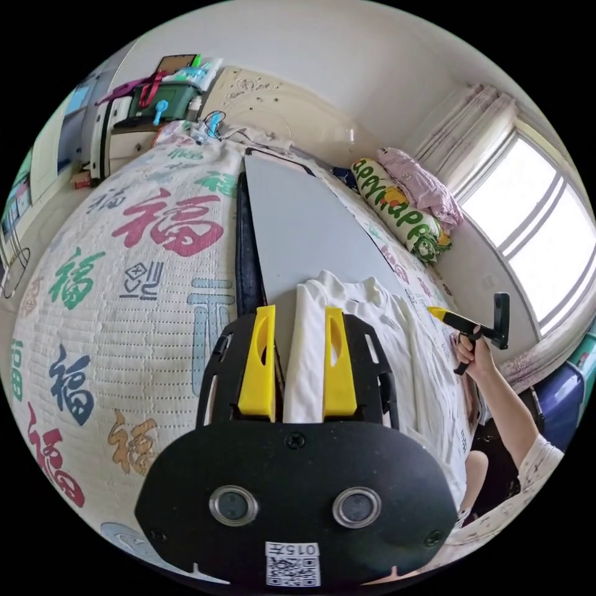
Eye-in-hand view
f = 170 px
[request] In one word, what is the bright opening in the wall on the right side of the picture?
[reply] Window
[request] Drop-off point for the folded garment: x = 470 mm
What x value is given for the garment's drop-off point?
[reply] 470 mm
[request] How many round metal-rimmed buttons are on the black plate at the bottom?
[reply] Two
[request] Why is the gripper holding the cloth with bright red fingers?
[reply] The gripper's fingers are yellow, not red.
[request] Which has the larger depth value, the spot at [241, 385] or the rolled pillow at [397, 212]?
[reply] The rolled pillow at [397, 212] is further.
